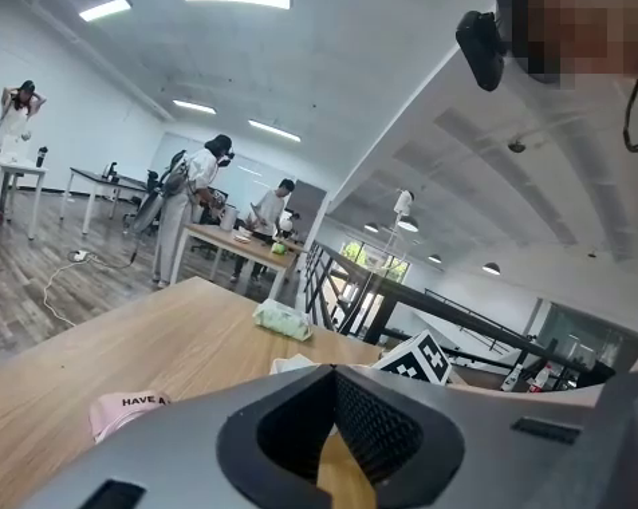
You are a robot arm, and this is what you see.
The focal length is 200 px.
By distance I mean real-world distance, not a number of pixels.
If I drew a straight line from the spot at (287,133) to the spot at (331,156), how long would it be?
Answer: about 144.6 centimeters
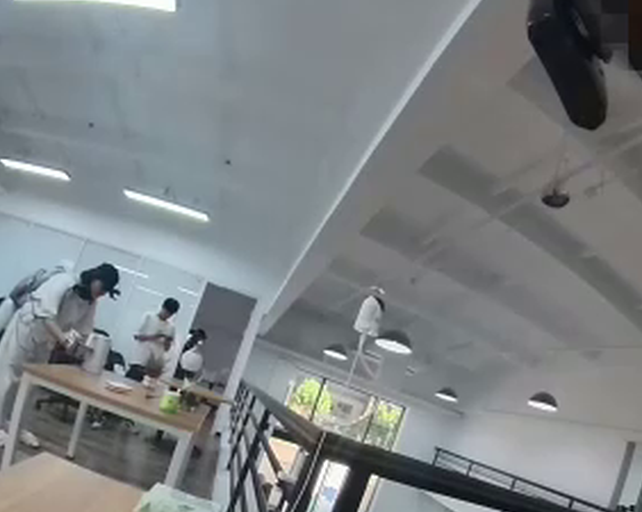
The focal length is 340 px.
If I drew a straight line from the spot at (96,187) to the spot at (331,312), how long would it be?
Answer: about 447.5 centimeters
